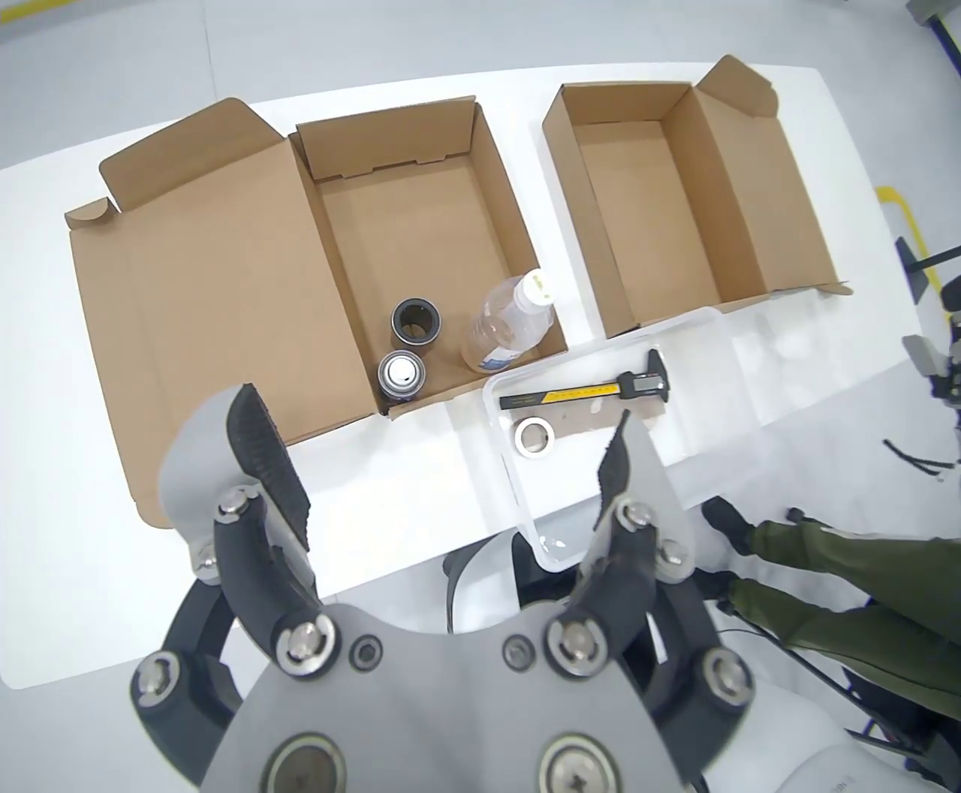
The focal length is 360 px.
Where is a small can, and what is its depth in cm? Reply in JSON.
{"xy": [402, 372], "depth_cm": 32.4}
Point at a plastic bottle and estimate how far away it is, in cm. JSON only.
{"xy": [515, 318], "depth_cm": 29.6}
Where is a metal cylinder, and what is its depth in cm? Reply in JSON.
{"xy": [415, 321], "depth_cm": 39.1}
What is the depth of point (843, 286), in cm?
51.0
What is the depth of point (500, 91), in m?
0.483
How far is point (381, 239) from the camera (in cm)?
43.6
